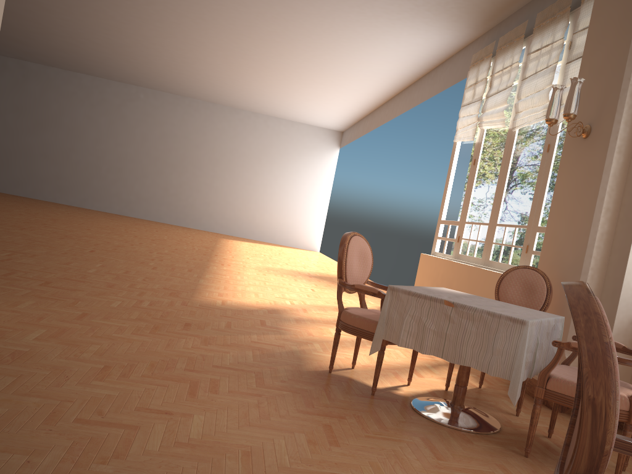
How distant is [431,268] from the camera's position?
733cm

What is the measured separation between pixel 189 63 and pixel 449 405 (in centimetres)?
1150

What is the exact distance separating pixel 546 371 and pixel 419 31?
21.6 ft

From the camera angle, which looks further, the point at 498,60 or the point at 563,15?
the point at 498,60

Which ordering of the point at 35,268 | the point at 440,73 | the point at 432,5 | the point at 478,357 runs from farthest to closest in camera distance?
1. the point at 440,73
2. the point at 432,5
3. the point at 35,268
4. the point at 478,357

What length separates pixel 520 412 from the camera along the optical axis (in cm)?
340

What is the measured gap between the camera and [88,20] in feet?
35.6

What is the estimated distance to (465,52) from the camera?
8294mm

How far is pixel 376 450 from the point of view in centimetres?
243

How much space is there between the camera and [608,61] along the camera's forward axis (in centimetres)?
382

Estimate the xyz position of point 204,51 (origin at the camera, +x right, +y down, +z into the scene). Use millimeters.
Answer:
(-2330, -4018, 11446)

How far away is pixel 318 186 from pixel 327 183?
0.30 metres

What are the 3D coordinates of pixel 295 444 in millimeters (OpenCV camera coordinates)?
(-85, 855, 2327)

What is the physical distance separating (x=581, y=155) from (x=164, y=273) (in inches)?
183

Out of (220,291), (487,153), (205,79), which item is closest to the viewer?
(220,291)

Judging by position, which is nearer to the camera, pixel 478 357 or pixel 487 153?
pixel 478 357

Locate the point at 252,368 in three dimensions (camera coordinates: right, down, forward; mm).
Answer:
(-387, 757, 3313)

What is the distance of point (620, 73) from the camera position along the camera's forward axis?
3670mm

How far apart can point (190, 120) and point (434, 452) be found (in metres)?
16.0

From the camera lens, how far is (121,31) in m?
11.1

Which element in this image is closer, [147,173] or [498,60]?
[498,60]

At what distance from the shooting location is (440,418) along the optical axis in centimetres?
301

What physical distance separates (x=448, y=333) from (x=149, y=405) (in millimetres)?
1503
